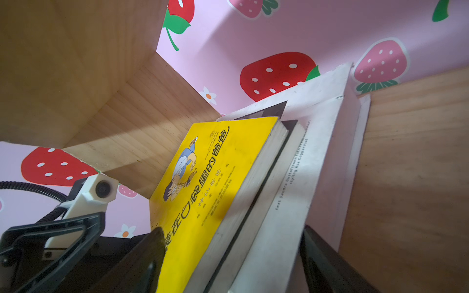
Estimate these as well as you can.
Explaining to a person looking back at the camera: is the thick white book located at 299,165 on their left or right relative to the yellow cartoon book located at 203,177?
left
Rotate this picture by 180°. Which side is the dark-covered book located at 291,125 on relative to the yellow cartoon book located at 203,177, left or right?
left
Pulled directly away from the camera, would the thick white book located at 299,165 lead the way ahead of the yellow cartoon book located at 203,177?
no
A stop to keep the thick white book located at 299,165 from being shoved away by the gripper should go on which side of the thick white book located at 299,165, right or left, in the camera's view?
right
